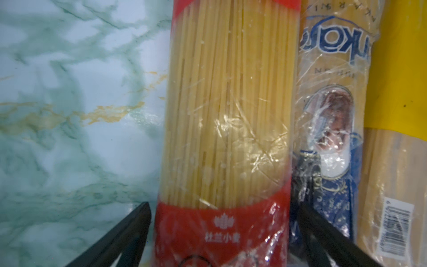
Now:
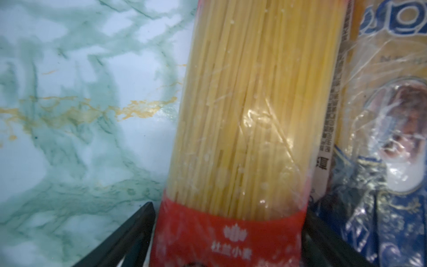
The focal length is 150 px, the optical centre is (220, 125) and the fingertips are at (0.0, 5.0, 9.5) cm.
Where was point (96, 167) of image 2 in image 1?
[59, 173]
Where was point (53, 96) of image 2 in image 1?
[9, 102]
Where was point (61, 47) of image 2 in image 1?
[20, 53]
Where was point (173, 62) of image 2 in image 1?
[140, 69]
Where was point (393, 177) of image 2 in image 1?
[326, 165]
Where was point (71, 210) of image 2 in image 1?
[29, 220]
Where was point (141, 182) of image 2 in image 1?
[108, 186]
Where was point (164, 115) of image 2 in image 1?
[132, 119]
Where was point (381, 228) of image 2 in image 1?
[316, 206]
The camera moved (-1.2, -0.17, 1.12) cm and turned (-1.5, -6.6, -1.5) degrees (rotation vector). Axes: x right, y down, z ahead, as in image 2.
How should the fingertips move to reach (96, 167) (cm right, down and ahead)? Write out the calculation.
Match in image 1: (59, 173)
Lens distortion: small
Corrected for the turn = (59, 173) rotated by (1.5, 6.6, 1.5) degrees = (92, 160)
Parallax in y = 160 - 167 = -7 px, too small to triangulate
Estimated depth ≈ 9.4 cm
Right of the camera ≈ -7.9 cm
Down from the camera ≈ 2.5 cm
From the fingertips = (right, down, depth) - fingertips = (-7.9, 2.5, 9.4) - (0.0, 5.0, 9.5) = (-7.9, -2.5, -0.1) cm
Between the fingers? no
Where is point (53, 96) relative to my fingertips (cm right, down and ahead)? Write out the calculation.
Match in image 1: (9, 102)
Lens distortion: small
Corrected for the turn = (9, 102) rotated by (1.5, 6.6, 1.5) degrees = (53, 97)
Parallax in y = 97 - 96 = 1 px, too small to triangulate
Estimated depth ≈ 9.1 cm
Right of the camera ≈ -10.2 cm
Down from the camera ≈ -1.6 cm
From the fingertips = (right, down, depth) - fingertips = (-10.2, -1.6, 9.1) - (0.0, 5.0, 9.5) = (-10.2, -6.6, -0.4) cm
Between the fingers? no
